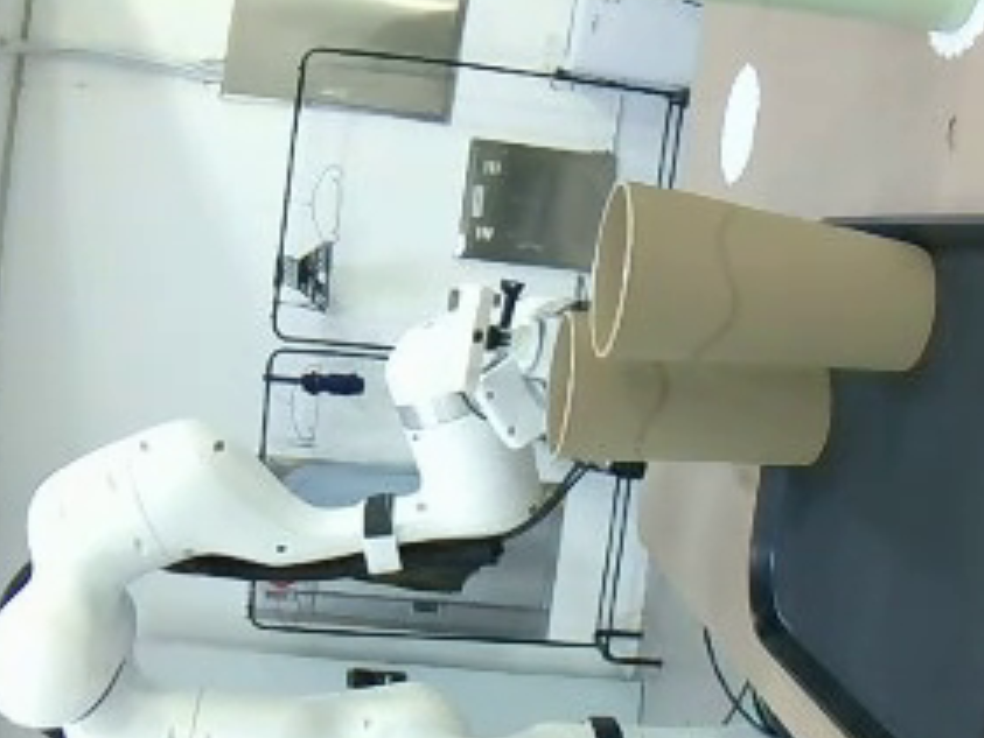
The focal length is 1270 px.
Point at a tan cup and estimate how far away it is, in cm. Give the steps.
Pixel: (702, 278)
Opposite edges: (754, 366), (773, 213)
Apparent size = √((773 − 754)² + (366 − 213)²) = 154 px
True size ≈ 7.3 cm
Depth = focal length × true size / apparent size = 1270 × 7.3 / 154 = 60.2 cm
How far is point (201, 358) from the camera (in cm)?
409.2
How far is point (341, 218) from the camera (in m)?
4.071
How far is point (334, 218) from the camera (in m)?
4.068
